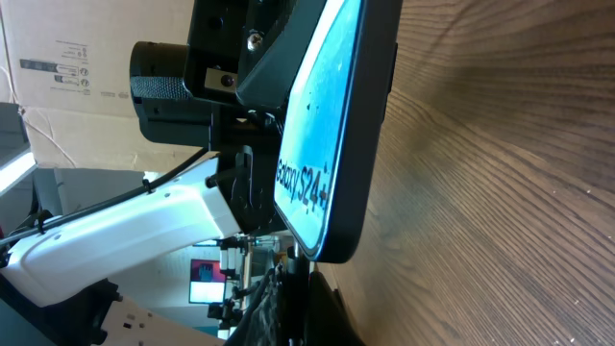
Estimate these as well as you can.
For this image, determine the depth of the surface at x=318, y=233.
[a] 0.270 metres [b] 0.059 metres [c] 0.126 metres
[b] 0.059 metres
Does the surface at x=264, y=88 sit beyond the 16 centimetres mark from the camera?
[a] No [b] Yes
[a] No
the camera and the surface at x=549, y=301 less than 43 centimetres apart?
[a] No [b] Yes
[b] Yes
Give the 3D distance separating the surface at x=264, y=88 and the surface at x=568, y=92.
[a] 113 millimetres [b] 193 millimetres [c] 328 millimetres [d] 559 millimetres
[b] 193 millimetres
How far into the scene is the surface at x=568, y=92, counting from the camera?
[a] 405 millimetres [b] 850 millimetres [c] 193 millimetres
[c] 193 millimetres
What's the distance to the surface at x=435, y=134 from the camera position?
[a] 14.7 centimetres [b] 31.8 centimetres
[b] 31.8 centimetres
